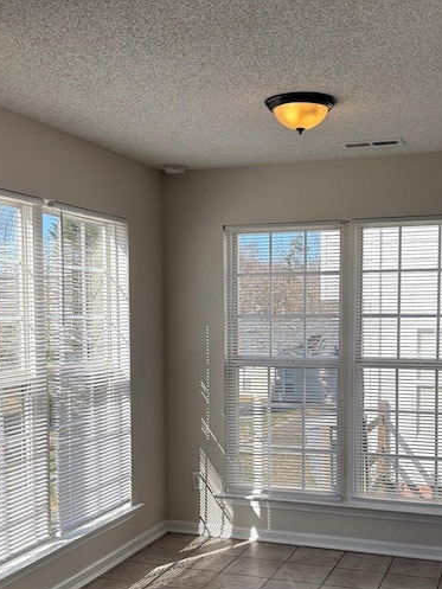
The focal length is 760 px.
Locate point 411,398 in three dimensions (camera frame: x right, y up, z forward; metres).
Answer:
(1.23, -0.67, 4.80)

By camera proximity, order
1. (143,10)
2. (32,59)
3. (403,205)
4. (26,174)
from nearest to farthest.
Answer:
(143,10) < (32,59) < (26,174) < (403,205)

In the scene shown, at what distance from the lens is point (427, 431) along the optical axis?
474 cm

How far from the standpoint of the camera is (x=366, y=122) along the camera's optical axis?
4.04 metres

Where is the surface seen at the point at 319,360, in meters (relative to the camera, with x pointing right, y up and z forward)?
(0.66, -0.44, 5.02)

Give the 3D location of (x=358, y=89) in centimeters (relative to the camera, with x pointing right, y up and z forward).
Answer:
(62, 92, 346)

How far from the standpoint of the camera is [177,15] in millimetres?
2631

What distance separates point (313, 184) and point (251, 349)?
118 centimetres

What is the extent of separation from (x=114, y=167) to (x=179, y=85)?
4.77 feet

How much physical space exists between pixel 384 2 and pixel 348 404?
2.97 metres

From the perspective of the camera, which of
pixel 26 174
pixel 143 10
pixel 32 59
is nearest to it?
pixel 143 10

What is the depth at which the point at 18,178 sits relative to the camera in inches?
153

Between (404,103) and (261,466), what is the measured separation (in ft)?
8.69

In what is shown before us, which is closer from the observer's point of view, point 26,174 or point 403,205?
point 26,174

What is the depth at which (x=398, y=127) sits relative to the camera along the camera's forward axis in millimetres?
4139

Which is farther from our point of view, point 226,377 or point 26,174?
point 226,377

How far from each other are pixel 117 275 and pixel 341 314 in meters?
1.48

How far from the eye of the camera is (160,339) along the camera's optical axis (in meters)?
5.38

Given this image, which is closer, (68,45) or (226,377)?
(68,45)

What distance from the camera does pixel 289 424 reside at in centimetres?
510

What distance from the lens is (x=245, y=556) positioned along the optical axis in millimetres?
4814

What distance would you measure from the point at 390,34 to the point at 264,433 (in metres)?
3.06

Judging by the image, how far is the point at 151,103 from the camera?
3.71 metres
